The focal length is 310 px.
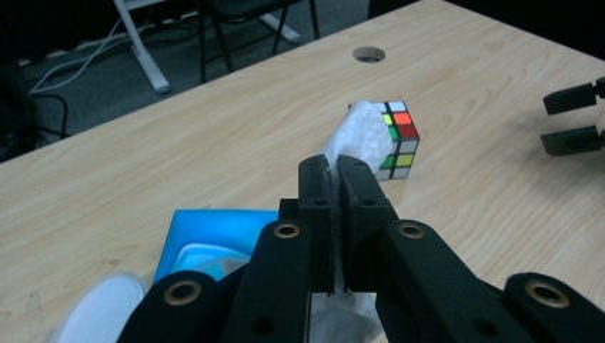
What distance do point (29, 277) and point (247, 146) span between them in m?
0.23

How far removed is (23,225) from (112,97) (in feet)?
4.36

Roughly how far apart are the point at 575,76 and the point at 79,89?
1801mm

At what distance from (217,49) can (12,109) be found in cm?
85.7

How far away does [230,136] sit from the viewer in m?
0.37

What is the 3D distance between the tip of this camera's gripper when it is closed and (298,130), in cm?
26.1

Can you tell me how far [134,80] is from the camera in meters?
1.50

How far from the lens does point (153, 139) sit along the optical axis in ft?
1.21

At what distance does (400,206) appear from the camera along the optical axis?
0.29 meters

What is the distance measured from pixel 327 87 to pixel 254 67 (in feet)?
0.39

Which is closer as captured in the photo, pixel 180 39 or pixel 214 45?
pixel 214 45

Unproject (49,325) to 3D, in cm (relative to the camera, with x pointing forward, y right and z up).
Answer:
(23.8, -19.6, -11.8)

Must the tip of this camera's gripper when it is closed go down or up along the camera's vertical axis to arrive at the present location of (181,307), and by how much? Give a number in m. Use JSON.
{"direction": "down", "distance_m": 0.016}

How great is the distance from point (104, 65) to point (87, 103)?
12.90 inches

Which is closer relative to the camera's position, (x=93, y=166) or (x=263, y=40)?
(x=93, y=166)

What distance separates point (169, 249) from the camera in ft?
0.66

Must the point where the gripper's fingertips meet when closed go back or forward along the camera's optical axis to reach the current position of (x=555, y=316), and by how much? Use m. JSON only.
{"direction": "back", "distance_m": 0.063}

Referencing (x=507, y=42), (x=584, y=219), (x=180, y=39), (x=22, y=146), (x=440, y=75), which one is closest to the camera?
(x=584, y=219)

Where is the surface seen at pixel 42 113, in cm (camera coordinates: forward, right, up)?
(136.4, -115.8, 25.9)

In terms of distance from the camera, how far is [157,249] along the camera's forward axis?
27.5cm

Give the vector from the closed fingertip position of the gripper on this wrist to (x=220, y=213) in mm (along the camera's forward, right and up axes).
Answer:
(104, -67, -22)

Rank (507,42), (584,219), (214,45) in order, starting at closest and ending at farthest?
(584,219) < (507,42) < (214,45)

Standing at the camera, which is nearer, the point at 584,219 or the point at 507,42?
the point at 584,219

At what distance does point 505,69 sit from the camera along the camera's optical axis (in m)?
0.44

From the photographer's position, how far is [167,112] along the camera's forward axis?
401 mm

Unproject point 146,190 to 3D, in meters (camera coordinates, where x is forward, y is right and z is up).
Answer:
(0.318, -0.161, -0.019)

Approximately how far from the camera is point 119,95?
142.7 centimetres
